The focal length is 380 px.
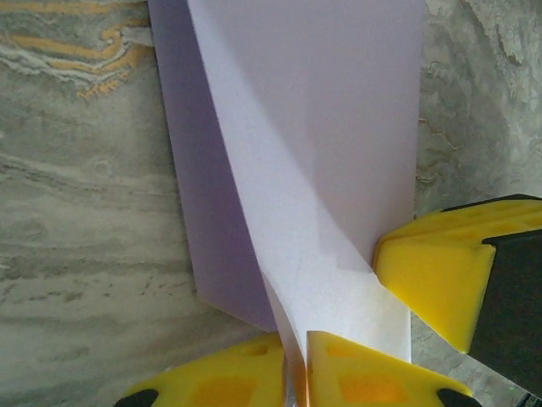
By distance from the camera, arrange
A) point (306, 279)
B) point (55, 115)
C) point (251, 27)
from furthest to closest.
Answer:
point (306, 279) > point (251, 27) > point (55, 115)

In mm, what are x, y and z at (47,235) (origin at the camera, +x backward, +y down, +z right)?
(-72, 6, -41)

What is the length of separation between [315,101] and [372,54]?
0.03 meters

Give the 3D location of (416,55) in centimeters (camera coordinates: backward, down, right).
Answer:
(-13.7, -5.4, 5.4)

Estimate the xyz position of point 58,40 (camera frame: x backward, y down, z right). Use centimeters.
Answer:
(-6.9, -2.9, -3.7)

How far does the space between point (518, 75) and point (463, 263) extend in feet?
0.49

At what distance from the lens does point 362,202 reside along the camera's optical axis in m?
0.13

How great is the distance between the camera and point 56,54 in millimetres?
69

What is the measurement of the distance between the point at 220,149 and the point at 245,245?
2.3cm

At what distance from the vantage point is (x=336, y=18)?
108 millimetres

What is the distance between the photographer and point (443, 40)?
0.485 ft

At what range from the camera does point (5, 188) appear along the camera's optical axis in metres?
0.07

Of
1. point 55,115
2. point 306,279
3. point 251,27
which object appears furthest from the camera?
point 306,279

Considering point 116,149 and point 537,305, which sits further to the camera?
point 537,305

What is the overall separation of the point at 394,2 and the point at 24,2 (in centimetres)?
10.6

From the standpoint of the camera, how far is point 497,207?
14.2 centimetres

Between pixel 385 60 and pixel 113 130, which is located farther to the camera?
pixel 385 60

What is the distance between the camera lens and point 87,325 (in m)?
0.08

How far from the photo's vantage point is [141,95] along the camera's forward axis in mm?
79

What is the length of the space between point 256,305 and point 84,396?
1.62 inches

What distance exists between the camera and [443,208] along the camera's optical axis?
6.68 inches

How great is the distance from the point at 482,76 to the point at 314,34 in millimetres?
113
